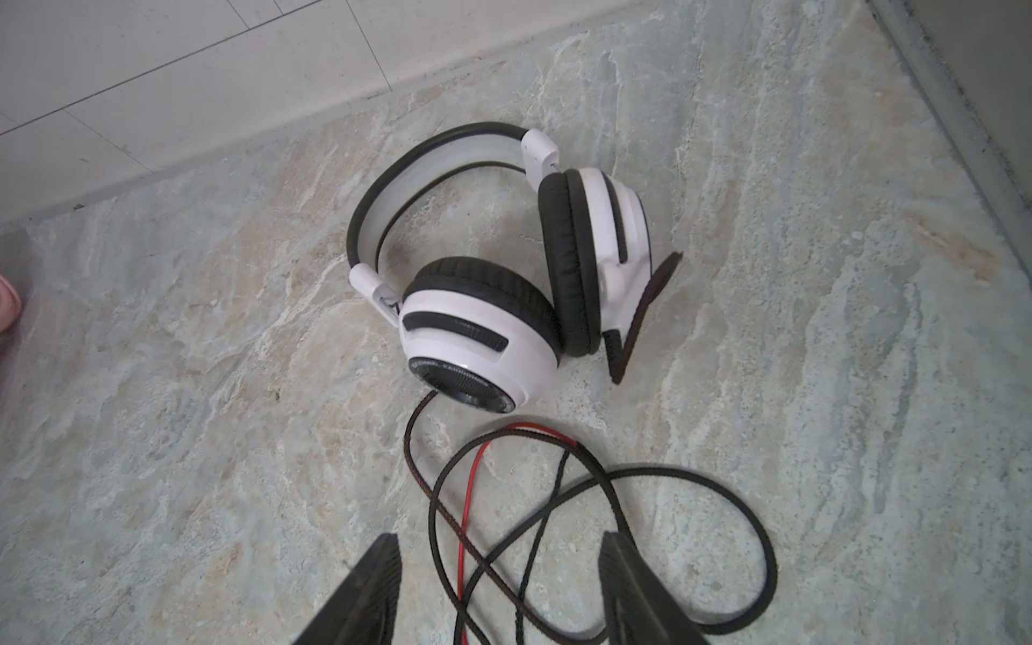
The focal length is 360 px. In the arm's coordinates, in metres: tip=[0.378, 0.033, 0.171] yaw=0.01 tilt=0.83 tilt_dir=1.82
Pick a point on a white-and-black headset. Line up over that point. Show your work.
White-and-black headset: pixel (485, 334)
Going straight down, the gripper lands at: (551, 511)
Error right in the picture ≈ -0.019 m
Error up in the picture ≈ 0.080 m
Picture right, in the arm's axes = (cos(yaw), sin(yaw)) = (cos(0.01), sin(0.01)) = (1.000, 0.010)
Picture up, in the arm's axes = (-sin(yaw), cos(yaw)) = (-0.010, 1.000)
Move = error right · picture right + error up · picture up = -0.019 · (1.000, 0.010) + 0.080 · (-0.010, 1.000) = (-0.020, 0.080) m
Target = tip + move = (0.378, 0.033) + (-0.020, 0.080) = (0.358, 0.113) m
Length of the move = √((-0.020)² + 0.080²) = 0.082 m
Lined up to begin with (within 0.02 m)? 0.082 ≥ 0.02, so no
